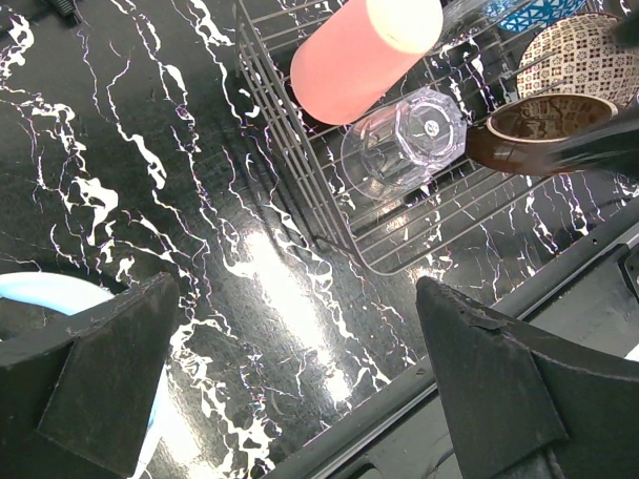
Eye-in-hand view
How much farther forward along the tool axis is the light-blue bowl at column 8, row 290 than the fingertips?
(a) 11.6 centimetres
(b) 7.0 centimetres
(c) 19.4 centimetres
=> (b)
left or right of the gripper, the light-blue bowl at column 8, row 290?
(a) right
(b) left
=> (b)
